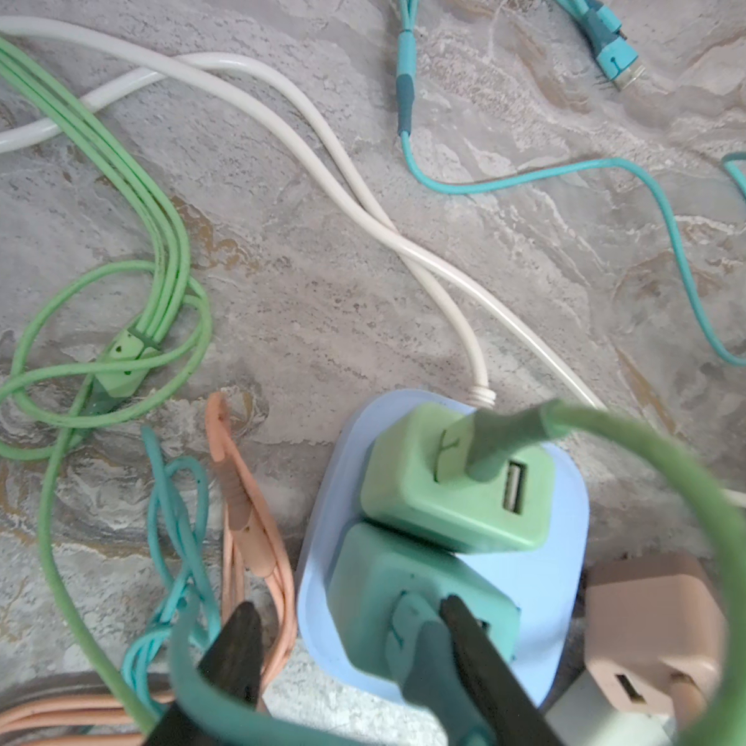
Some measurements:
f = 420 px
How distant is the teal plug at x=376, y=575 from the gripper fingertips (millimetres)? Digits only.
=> 12
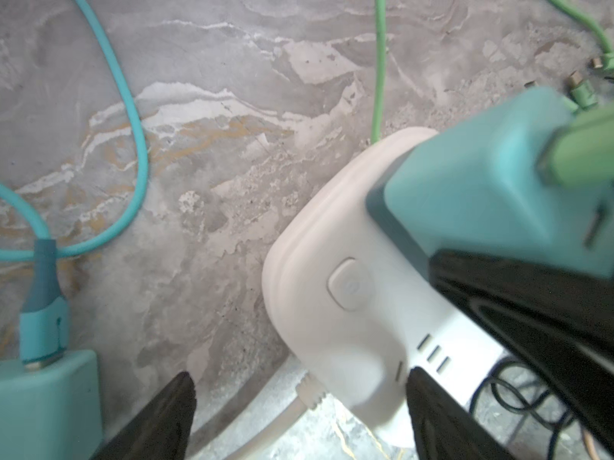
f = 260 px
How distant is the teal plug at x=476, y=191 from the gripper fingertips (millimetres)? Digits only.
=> 81
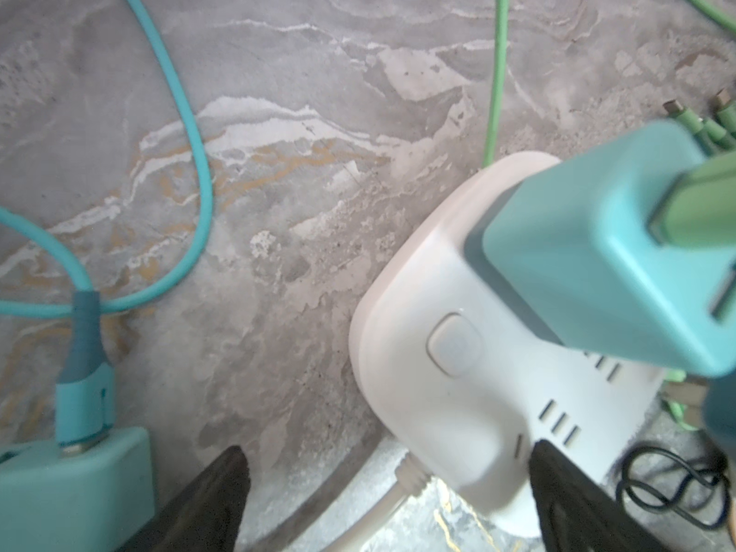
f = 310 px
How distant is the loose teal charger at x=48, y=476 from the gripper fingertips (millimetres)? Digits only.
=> 82
